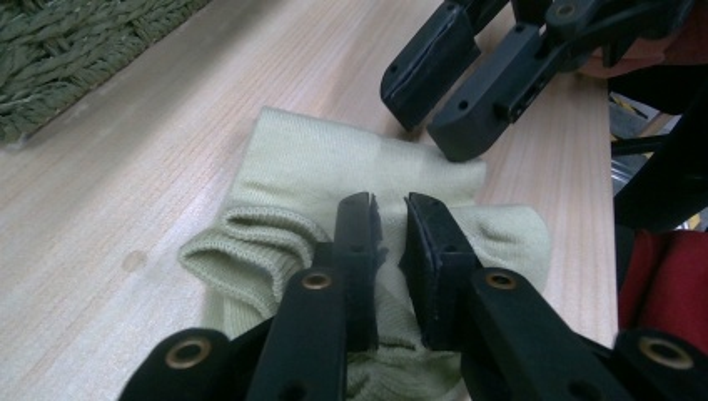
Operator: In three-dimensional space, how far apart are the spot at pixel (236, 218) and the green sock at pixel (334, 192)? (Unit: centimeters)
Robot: 2.8 cm or so.
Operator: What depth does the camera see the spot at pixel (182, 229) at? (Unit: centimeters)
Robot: 10.8 cm, roughly.
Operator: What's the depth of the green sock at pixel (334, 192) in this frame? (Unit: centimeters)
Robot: I'd estimate 10.0 cm.
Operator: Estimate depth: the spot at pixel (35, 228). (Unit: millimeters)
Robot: Its depth is about 98 mm.
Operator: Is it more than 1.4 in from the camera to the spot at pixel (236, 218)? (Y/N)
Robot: Y
